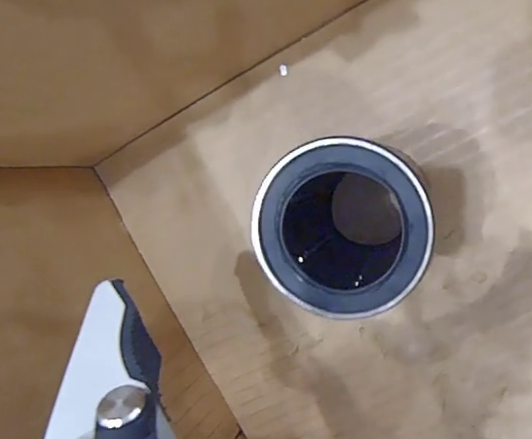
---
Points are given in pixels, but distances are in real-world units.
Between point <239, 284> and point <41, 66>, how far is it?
0.113 m
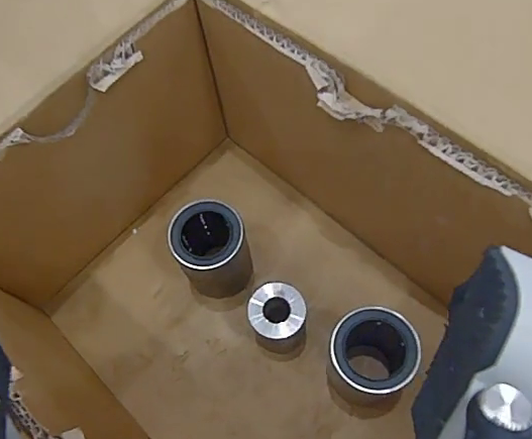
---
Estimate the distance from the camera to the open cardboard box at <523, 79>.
0.234 m
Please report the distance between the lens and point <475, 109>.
0.233 m
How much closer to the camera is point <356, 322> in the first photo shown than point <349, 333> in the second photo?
0.083 m
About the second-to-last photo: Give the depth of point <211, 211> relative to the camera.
0.214 m
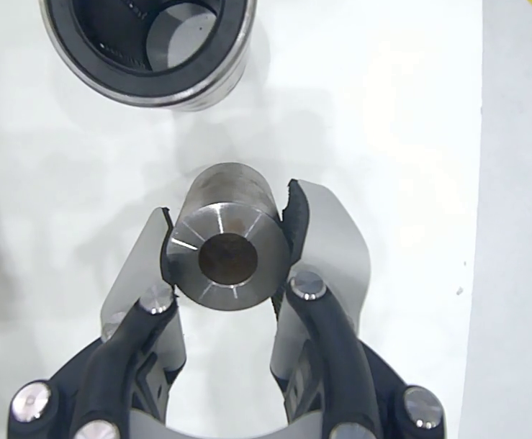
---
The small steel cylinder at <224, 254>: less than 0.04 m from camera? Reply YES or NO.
NO
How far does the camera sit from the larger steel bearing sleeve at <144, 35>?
0.135 m
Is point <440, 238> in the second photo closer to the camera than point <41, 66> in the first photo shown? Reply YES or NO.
NO
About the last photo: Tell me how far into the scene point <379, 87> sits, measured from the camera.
0.147 m
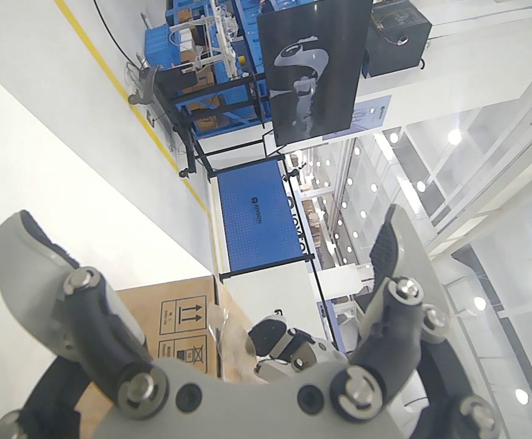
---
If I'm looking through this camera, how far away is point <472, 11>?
3.162 m
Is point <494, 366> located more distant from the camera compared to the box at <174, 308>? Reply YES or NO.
YES
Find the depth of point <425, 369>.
0.078 m
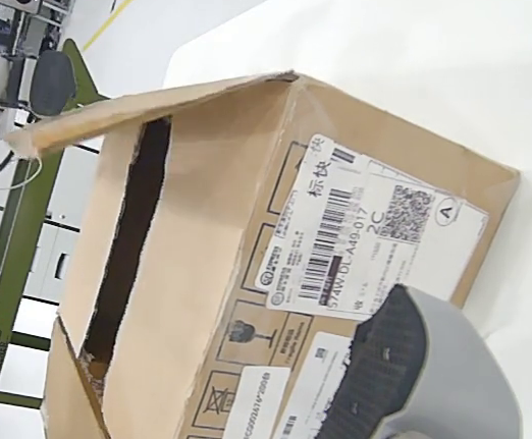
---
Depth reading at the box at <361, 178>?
0.258 m
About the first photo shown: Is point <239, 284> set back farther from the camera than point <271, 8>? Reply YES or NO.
YES
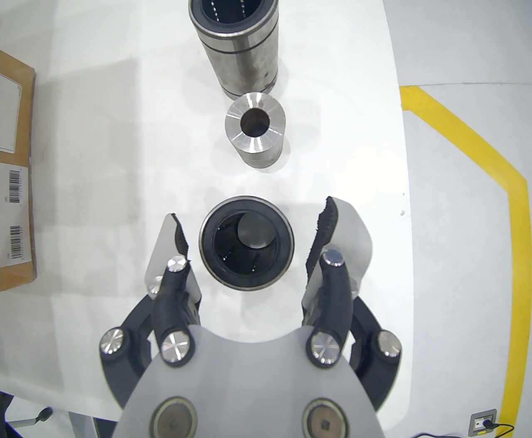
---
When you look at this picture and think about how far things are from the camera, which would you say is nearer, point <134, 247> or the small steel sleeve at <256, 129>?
The small steel sleeve at <256, 129>
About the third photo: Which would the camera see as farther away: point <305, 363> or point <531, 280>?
Point <531, 280>
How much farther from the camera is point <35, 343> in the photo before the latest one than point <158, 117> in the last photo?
0.969 m
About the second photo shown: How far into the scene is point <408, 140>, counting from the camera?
0.249 m
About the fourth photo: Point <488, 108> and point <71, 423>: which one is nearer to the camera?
Point <71, 423>
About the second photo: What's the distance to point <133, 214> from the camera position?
0.393 m
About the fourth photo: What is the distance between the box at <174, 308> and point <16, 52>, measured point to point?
1.410 m
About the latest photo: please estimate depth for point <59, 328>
0.195 m
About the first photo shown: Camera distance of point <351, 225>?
0.193 m
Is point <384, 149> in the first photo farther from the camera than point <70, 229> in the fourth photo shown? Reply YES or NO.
NO
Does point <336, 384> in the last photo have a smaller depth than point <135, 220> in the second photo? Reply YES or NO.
YES
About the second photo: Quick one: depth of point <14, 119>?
0.260 m
